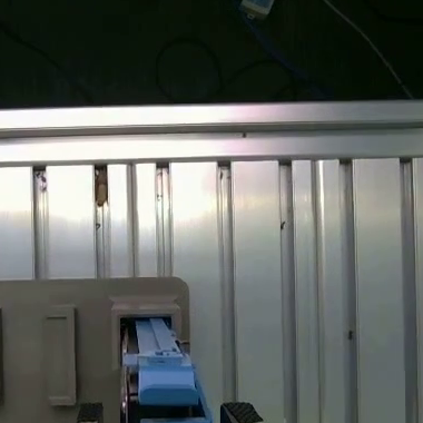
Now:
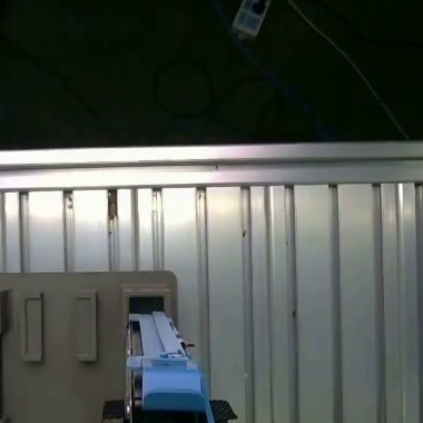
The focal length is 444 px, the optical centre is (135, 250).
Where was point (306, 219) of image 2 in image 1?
[370, 207]
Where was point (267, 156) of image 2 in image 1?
[315, 118]
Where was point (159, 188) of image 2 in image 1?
[166, 163]
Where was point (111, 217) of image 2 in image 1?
[100, 204]
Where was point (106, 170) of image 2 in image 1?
[92, 139]
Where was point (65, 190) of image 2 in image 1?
[35, 166]
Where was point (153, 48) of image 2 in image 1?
[154, 28]
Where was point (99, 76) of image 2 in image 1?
[95, 59]
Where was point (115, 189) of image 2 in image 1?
[104, 165]
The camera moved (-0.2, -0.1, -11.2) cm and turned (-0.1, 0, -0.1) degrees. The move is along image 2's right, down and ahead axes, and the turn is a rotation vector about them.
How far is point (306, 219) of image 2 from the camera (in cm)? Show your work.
In image 1: (370, 207)
Lens distortion: small
Corrected for the turn = (370, 207) rotated by (0.1, 0, 0.1) degrees = (370, 207)
Shift in x = 370 - 306 = 64 px
Pixels from centre = 370 - 135 = 235 px
Depth = (focal length * move right - pixels from centre * move ahead) / shift = (444 * (-0.2) - 235 * (-11.2)) / 64 = (-88.8 - (-2632)) / 64 = 2543.2 / 64 = 39.7 cm
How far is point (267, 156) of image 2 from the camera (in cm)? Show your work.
In image 1: (315, 118)
Lens distortion: small
Corrected for the turn = (315, 118) rotated by (0.1, 0, 0.1) degrees = (315, 117)
Shift in x = 315 - 267 = 48 px
Pixels from centre = 315 - 135 = 180 px
Depth = (focal length * move right - pixels from centre * move ahead) / shift = (444 * (-0.2) - 180 * (-11.2)) / 48 = (-88.8 - (-2016)) / 48 = 1927.2 / 48 = 40.1 cm
